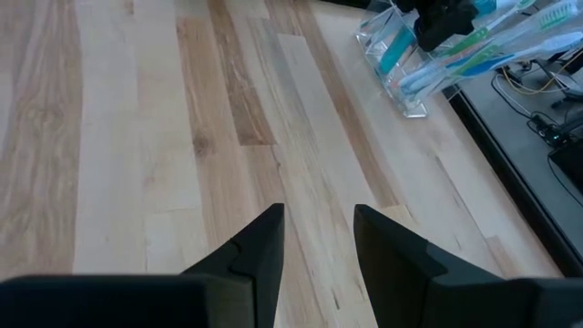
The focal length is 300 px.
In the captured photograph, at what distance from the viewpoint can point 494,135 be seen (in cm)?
43.6

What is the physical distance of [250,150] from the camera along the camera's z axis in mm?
291

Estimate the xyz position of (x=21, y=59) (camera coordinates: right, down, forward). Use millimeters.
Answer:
(-237, -92, 256)

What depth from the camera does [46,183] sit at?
0.213 meters

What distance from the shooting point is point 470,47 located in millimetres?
354

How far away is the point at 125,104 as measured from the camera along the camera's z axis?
26.9 centimetres

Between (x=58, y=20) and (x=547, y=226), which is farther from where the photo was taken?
(x=547, y=226)

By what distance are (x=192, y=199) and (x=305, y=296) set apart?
12.1 cm

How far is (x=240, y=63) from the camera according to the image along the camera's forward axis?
1.154 feet

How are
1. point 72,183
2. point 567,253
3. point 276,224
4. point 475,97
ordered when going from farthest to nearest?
point 475,97 → point 567,253 → point 72,183 → point 276,224

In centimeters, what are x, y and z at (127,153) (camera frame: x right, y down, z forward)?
(-13.7, -0.9, 24.6)

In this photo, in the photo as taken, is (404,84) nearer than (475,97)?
Yes

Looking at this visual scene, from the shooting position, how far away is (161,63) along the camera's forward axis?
310 millimetres

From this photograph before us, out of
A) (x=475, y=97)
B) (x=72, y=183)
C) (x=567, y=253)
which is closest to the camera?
(x=72, y=183)

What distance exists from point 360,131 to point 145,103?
0.781 ft

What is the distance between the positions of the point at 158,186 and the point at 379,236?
20.8 centimetres

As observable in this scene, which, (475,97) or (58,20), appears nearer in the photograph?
(58,20)

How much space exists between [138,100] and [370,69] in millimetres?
321

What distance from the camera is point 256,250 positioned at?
69 millimetres

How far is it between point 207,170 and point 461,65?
32.3cm

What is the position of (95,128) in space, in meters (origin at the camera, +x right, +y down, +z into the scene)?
(-0.166, -0.030, 0.247)

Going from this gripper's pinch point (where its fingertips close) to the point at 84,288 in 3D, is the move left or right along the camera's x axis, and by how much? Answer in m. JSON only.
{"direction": "left", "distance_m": 0.035}

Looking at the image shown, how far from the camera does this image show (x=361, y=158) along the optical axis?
0.339m

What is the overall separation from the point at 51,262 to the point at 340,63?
0.386 m

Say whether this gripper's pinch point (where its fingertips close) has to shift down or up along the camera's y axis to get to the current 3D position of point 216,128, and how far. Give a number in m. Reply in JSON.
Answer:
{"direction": "up", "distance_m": 0.055}

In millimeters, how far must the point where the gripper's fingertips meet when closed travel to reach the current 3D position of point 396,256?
41

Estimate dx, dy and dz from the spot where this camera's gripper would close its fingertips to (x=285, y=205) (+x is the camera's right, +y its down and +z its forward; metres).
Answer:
(-0.017, 0.019, 0.163)
